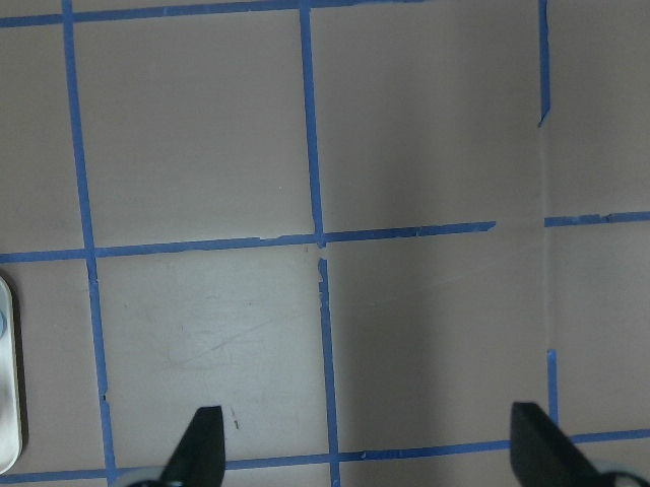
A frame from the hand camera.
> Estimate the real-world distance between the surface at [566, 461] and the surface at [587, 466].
about 0.5 centimeters
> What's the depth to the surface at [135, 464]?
about 50.8 centimeters
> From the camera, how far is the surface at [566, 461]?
about 11.2 centimeters
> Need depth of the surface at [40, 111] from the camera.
about 48.1 centimeters
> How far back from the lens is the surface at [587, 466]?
about 11.1 centimeters
